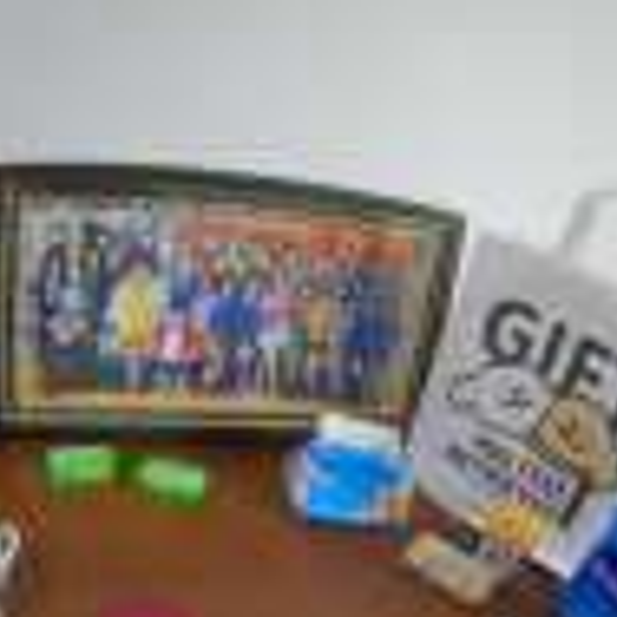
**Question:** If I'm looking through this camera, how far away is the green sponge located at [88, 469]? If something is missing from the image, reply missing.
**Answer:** I'd say 0.622 meters.

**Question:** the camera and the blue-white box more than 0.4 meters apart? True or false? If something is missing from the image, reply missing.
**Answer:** True.

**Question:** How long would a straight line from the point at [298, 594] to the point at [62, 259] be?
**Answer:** Approximately 0.476 meters.

